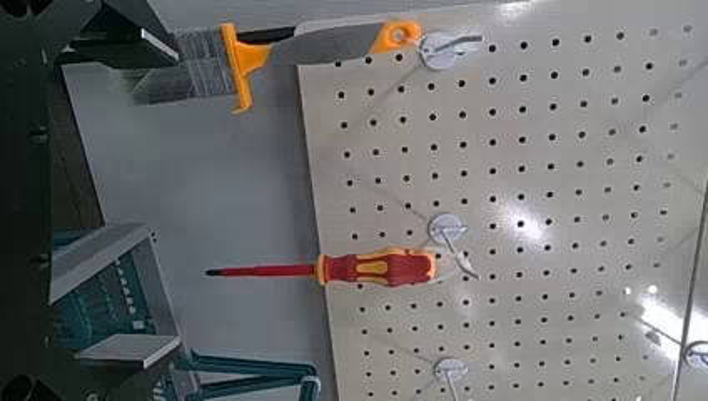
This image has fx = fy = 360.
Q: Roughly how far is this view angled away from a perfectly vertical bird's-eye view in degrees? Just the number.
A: 15
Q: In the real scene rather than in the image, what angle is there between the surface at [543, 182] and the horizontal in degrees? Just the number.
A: 1
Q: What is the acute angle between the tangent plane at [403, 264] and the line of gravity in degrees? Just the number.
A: 68
